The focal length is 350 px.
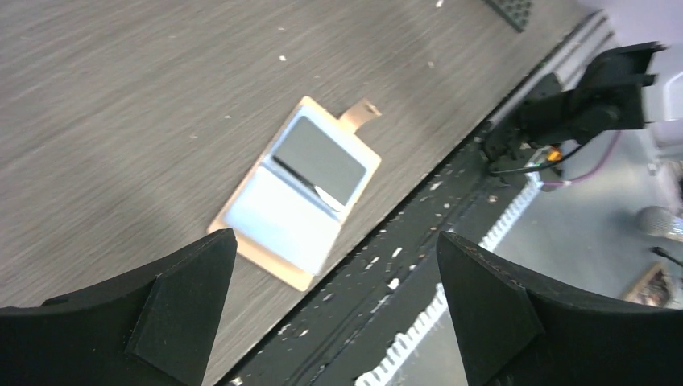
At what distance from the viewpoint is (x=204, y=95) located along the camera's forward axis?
298mm

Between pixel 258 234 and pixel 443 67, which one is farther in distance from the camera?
pixel 443 67

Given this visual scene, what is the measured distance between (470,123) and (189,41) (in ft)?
1.080

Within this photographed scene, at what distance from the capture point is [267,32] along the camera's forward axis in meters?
0.327

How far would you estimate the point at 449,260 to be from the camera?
0.438ft

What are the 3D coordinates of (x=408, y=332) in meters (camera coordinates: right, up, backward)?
(0.073, -0.150, -0.376)

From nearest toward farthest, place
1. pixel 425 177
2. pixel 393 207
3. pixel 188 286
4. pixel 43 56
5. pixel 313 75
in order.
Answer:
pixel 188 286 < pixel 43 56 < pixel 313 75 < pixel 393 207 < pixel 425 177

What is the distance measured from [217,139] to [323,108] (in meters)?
0.108

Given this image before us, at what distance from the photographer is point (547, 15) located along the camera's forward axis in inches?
20.82

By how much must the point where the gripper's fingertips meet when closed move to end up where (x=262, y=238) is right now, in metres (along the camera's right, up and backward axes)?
(-0.065, -0.020, -0.153)

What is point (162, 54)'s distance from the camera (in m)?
0.285

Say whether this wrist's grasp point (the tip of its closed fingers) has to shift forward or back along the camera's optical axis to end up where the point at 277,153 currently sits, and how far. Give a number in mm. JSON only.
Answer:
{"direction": "forward", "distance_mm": 167}

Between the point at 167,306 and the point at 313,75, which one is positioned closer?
the point at 167,306

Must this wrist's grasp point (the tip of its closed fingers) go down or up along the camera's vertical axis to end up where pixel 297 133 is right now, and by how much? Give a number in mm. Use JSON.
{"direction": "up", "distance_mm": 75}

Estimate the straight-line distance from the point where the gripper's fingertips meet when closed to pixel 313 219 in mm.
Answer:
179

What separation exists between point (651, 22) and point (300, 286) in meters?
0.697

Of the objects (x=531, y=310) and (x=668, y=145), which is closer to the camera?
(x=531, y=310)

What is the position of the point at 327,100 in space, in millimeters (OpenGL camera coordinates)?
(-14, 94, -350)

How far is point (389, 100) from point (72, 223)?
30.9cm

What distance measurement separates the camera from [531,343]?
7.7 centimetres

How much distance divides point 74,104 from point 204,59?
0.342ft

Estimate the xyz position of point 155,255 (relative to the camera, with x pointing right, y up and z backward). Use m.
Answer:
(-0.147, -0.049, -0.274)

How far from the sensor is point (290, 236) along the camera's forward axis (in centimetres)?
31.3

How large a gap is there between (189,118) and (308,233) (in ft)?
0.468

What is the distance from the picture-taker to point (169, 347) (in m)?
0.092

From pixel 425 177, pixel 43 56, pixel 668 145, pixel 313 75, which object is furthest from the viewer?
pixel 668 145

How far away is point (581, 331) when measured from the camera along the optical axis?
6.1cm
